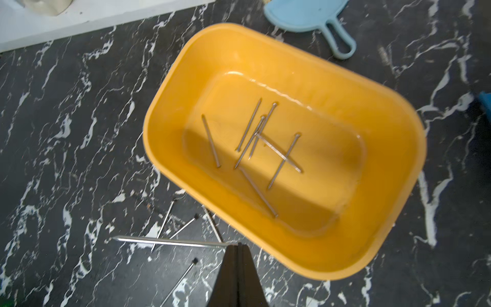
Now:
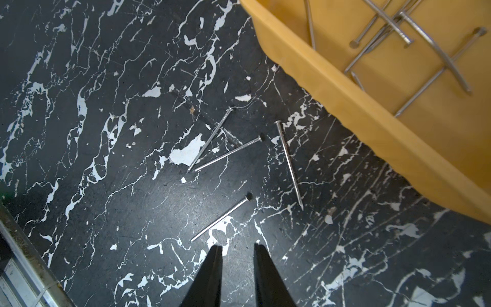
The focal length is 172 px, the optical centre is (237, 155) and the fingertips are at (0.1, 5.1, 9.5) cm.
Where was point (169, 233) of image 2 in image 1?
[145, 303]
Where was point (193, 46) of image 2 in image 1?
[143, 162]
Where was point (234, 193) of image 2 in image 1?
[185, 260]
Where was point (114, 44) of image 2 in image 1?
[88, 167]
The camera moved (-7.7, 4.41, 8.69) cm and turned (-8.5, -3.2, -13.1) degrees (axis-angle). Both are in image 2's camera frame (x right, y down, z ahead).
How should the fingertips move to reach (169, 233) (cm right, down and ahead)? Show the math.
Match in image 1: (145, 303)
Lens distortion: small
With the camera's turn undone = (145, 303) rotated by (8.5, 3.2, 13.1) degrees = (141, 240)
Shift in x = 141 − 169 = -28 px
Pixels from centre = 141 − 237 = -96 px
Depth = (focal length × move right − pixels from centre × move ahead) / shift = (172 × (-7.7) − (-96) × 8.69) / (-28) = (-1324.4 − (-834.24)) / (-28) = -490.16 / (-28) = 17.5 cm
Right of the camera ≈ -6.9 cm
Down from the camera ≈ 7.3 cm
From the fingertips = (right, down, depth) − fingertips = (-6.9, 7.3, 17.5) − (0.1, 5.1, 9.5) = (-7.0, 2.2, 8.0) cm
Would closing now pinch that exact spot? no
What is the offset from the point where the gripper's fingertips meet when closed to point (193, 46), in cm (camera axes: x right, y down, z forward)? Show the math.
Match in image 1: (143, 162)
Lens distortion: small, but non-square pixels can throw off triangulation
Estimated depth ≈ 17.8 cm
Right of the camera ≈ -4.6 cm
Down from the camera ≈ -10.4 cm
From the fingertips = (right, down, depth) − fingertips = (-4.6, -10.4, 17.8) − (0.1, 5.1, 9.5) = (-4.7, -15.5, 8.3) cm
Would closing now pinch that exact spot? no
